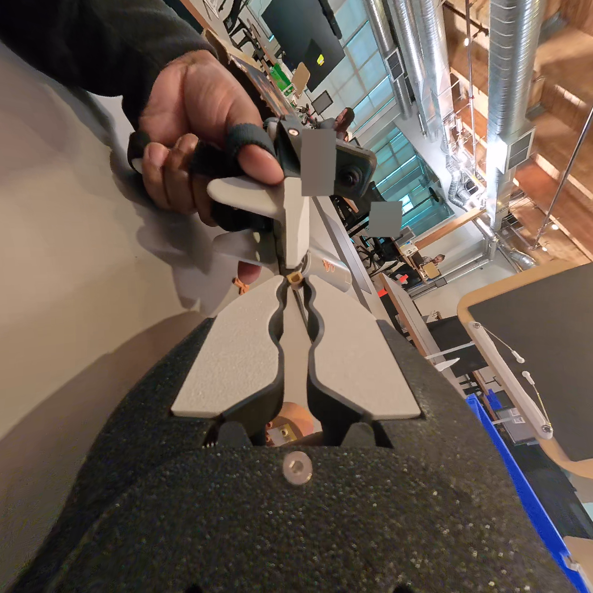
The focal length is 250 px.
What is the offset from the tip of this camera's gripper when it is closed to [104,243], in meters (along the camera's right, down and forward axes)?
(-0.119, -0.023, 0.011)

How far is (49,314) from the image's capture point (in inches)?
4.59

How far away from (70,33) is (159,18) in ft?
0.206

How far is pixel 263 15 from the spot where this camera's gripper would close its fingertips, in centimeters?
643.1

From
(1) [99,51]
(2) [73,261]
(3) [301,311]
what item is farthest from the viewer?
(3) [301,311]

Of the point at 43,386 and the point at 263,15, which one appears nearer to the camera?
the point at 43,386

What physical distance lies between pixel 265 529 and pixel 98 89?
299 mm

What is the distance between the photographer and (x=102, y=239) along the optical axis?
155 millimetres

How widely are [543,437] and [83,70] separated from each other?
2.388ft

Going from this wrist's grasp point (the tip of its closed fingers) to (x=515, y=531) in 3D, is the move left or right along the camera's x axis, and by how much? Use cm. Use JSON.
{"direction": "right", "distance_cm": 4.0}

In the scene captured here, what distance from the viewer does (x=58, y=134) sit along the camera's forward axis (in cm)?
16.8

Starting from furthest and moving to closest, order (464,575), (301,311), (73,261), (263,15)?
(263,15) → (301,311) → (73,261) → (464,575)

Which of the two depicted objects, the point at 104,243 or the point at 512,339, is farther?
the point at 512,339

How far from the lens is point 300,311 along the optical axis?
1.004 ft

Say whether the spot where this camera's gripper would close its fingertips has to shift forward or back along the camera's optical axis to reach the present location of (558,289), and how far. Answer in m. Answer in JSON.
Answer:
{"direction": "forward", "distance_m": 0.339}

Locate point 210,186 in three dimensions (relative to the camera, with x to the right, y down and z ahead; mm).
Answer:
(-50, -64, 144)

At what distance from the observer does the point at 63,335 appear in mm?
116

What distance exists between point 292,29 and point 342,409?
6561 mm

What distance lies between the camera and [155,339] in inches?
5.88

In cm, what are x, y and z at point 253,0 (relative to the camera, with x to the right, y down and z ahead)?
(-77.9, -531.7, 446.9)

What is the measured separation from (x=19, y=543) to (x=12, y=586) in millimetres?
10

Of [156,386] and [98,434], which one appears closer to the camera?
[156,386]

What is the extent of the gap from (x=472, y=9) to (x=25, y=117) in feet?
18.318

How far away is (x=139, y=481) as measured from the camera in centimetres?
5.1

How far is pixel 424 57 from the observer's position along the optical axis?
4.649 meters

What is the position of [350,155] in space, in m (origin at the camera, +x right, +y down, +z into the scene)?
(0.048, -0.126, 0.222)

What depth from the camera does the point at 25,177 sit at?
0.138 meters
